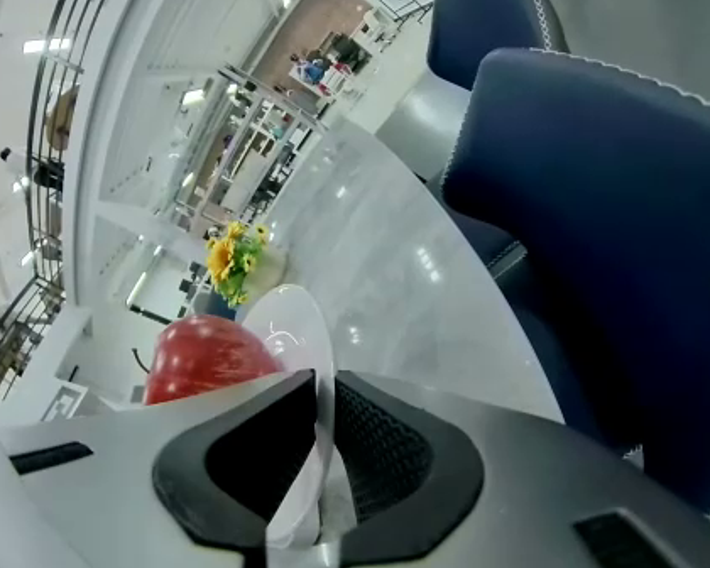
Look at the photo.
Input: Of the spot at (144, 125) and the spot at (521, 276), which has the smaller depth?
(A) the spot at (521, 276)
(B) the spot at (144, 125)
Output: (A) the spot at (521, 276)
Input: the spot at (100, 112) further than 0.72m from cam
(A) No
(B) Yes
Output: (B) Yes
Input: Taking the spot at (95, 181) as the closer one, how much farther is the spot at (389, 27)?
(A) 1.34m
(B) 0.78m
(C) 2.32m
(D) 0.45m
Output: (C) 2.32m
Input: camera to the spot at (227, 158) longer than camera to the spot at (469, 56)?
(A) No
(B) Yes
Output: (B) Yes
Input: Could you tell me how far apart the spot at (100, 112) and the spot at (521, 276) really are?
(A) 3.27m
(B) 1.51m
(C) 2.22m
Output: (A) 3.27m
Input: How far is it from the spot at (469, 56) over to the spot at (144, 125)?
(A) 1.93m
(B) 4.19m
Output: (B) 4.19m
